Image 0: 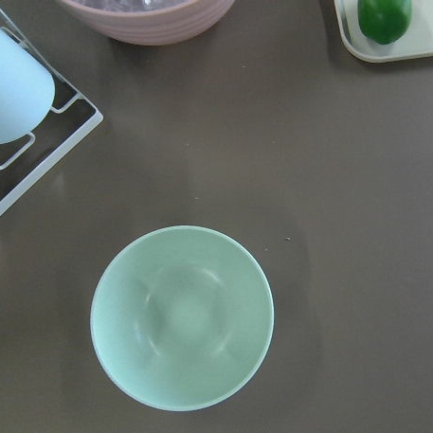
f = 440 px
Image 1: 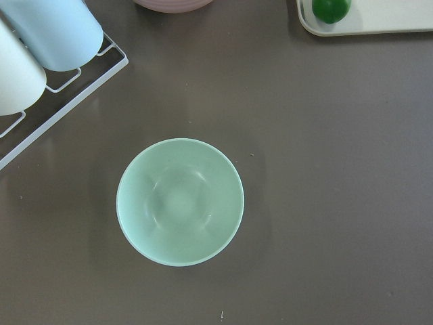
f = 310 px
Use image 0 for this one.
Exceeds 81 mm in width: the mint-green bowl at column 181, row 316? Yes
